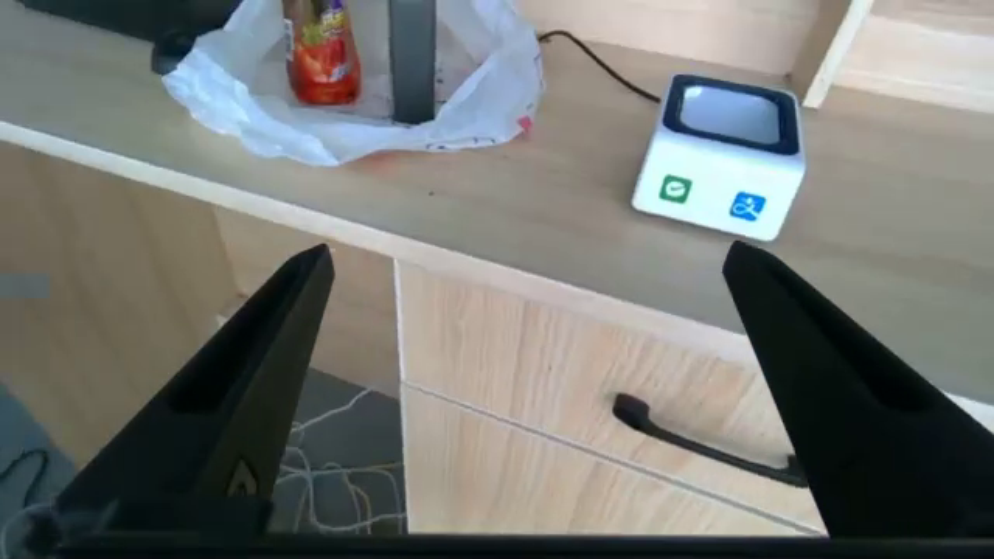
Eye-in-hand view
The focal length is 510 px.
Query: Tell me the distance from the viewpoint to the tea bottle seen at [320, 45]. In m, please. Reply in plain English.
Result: The tea bottle seen at [320, 45] is at a depth of 0.407m.
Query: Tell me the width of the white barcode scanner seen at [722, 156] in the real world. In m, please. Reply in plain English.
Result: The breadth of the white barcode scanner seen at [722, 156] is about 0.091m.
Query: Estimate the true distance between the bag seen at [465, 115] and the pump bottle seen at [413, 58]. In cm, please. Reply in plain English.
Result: The straight-line distance between the bag seen at [465, 115] and the pump bottle seen at [413, 58] is 7.4cm.
